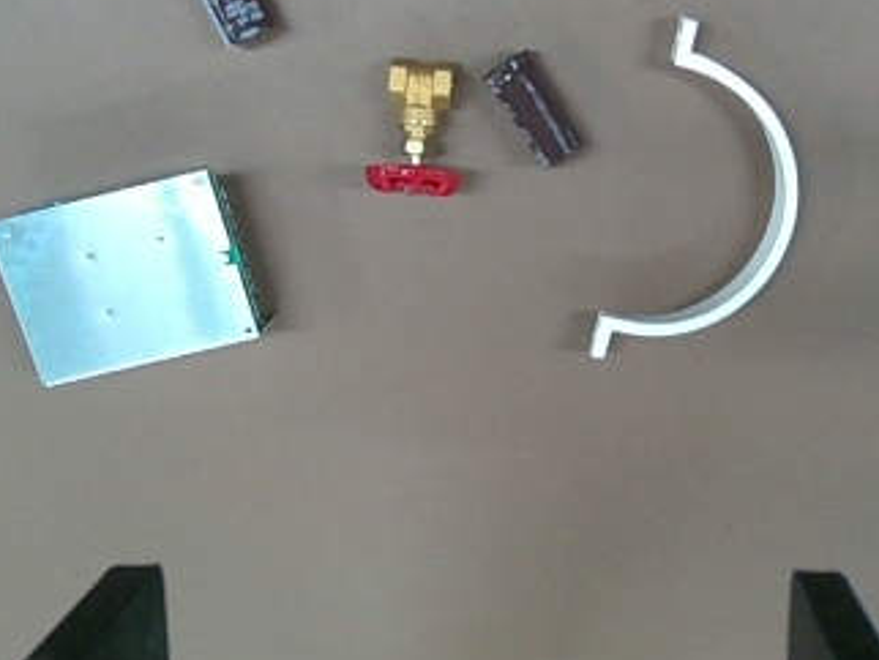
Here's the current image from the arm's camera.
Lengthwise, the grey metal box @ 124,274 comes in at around 0.138 m.
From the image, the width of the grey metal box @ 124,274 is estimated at 0.098 m.
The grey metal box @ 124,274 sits 0.581 m from the camera.
